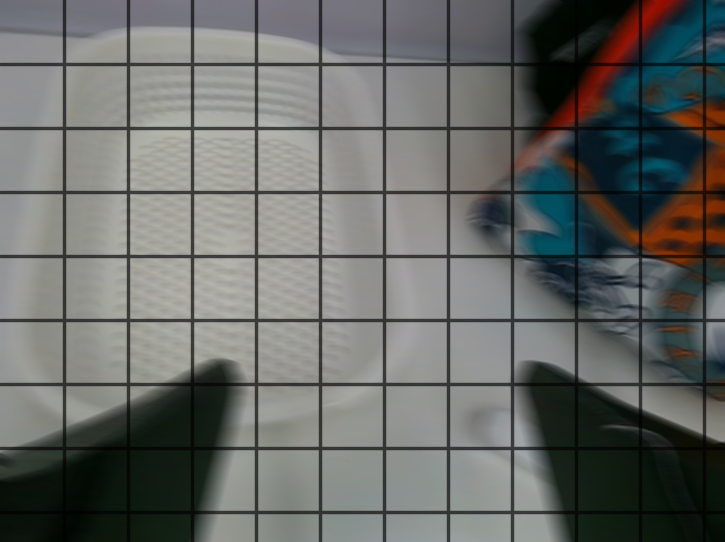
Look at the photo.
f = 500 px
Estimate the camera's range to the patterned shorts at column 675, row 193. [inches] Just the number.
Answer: 12.7
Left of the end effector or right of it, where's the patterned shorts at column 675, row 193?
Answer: right
